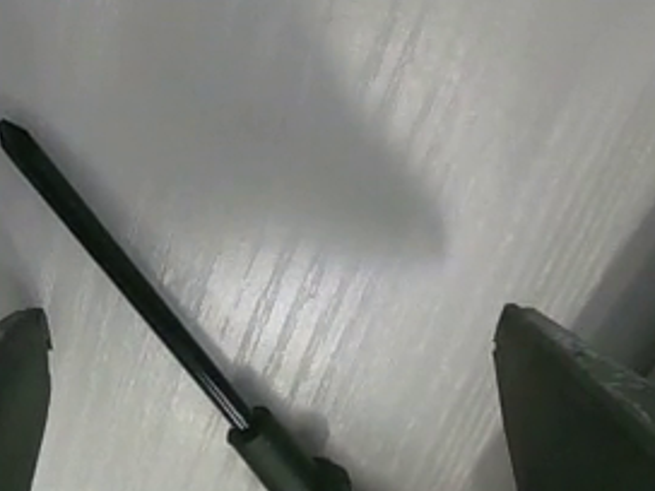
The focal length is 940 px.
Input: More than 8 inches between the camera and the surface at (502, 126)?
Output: No
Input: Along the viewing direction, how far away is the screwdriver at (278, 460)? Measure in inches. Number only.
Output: 6.5
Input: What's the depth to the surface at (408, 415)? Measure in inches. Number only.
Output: 6.9
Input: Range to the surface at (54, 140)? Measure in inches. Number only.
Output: 5.2
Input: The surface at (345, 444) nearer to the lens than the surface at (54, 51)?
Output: No
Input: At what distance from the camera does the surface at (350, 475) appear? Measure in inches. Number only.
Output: 7.0
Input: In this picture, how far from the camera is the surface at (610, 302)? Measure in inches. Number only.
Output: 7.0
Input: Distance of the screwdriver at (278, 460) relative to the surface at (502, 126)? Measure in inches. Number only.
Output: 2.7
